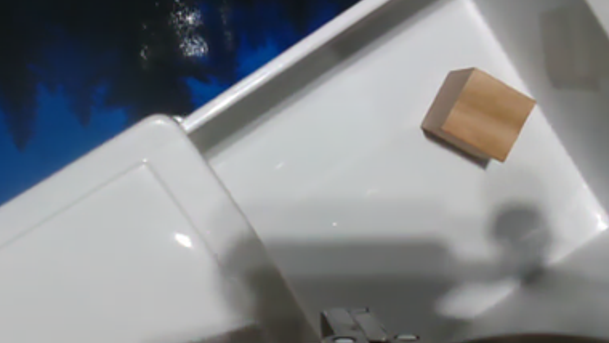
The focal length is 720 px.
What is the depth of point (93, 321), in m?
0.229
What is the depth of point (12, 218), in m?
0.227
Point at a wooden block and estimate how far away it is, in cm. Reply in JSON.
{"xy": [478, 116], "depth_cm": 30.0}
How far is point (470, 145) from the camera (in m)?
0.304
